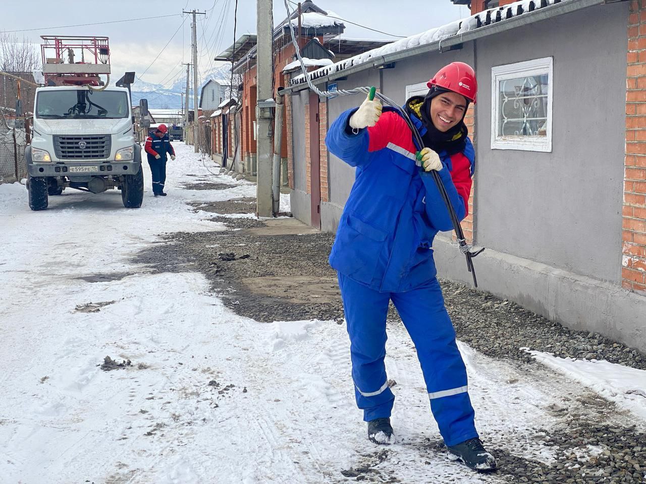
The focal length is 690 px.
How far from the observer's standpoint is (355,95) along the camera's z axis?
33.2 ft

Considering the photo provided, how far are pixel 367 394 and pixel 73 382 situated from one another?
2.01 meters

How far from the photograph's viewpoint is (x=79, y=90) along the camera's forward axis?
49.1 feet

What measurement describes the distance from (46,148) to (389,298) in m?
12.8

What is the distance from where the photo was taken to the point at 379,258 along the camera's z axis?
3.20 metres

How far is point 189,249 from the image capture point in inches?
389

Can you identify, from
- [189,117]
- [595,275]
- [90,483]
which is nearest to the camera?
[90,483]

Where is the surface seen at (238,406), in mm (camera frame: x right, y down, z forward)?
(-497, 965, 4043)

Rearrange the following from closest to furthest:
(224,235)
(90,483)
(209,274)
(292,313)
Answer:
(90,483) < (292,313) < (209,274) < (224,235)

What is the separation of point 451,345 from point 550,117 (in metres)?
3.23

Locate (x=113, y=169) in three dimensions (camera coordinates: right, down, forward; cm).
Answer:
(-451, -156, 1485)

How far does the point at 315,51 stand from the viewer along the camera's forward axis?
1641 centimetres

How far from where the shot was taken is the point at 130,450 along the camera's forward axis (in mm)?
3430

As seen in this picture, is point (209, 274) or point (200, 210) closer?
point (209, 274)

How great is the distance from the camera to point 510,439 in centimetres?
353

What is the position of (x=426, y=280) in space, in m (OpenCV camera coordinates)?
(0.49, 0.18, 3.28)

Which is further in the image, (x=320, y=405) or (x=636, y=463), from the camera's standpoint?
(x=320, y=405)

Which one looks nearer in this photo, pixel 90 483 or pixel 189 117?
pixel 90 483

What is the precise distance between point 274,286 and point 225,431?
12.5 feet

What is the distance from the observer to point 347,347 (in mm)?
5125

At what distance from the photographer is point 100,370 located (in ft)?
15.1

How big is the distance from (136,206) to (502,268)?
430 inches

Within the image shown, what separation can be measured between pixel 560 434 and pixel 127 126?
13.3 meters
